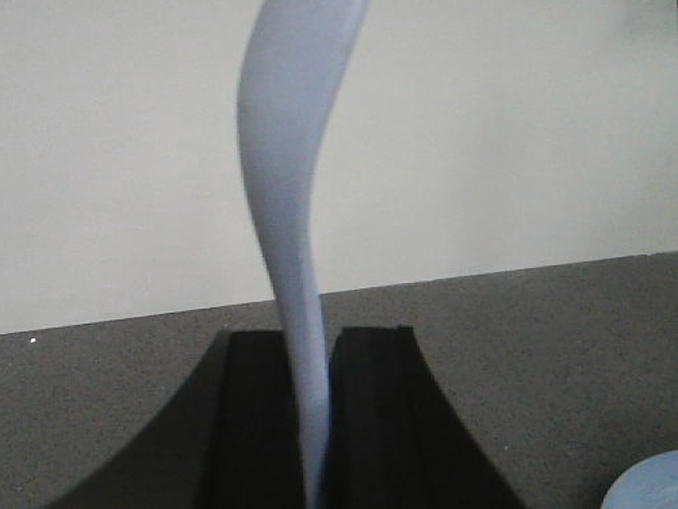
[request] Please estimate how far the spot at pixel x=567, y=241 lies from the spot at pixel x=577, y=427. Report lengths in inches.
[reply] approximately 11.4 in
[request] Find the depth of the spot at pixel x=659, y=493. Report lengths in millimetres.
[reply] approximately 463 mm
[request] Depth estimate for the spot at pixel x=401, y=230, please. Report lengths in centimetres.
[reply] approximately 72.3 cm
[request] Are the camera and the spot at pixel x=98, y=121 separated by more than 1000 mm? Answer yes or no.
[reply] no
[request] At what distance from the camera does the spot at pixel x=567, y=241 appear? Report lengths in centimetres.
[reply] approximately 78.9 cm
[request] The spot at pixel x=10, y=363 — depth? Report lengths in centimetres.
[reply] approximately 61.1 cm
